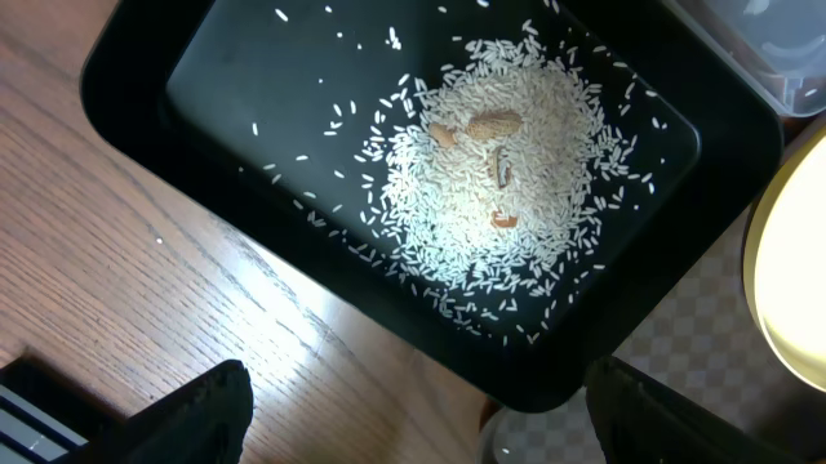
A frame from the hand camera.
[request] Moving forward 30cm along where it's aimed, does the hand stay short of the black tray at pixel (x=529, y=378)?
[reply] no
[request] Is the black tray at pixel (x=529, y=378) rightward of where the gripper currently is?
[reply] yes
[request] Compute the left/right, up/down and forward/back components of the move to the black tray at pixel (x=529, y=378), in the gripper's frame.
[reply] right: 6.6cm, then down: 11.1cm, then forward: 11.0cm
